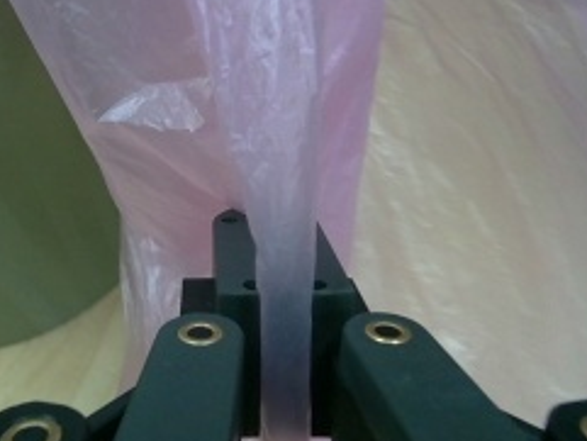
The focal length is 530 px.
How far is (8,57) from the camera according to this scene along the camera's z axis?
128mm

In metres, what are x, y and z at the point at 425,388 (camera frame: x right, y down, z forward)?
(0.016, 0.020, 0.066)

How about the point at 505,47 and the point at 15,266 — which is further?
the point at 505,47

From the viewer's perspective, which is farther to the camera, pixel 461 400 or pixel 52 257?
pixel 52 257

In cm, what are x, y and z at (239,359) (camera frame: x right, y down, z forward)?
(-0.7, 1.9, 7.0)

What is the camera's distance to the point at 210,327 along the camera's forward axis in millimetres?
76

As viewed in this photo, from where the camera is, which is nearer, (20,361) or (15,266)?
(15,266)

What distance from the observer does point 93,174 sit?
188 mm

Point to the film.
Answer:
[286, 317]

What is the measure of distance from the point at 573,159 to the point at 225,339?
259mm

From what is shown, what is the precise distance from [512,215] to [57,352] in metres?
0.21

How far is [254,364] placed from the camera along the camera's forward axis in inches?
3.36

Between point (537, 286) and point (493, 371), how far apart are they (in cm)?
4.7

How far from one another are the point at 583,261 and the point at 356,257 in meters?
0.10

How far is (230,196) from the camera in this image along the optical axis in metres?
0.14

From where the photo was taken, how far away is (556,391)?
0.668 feet

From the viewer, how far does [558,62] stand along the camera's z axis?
331 mm

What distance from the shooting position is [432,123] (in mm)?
294
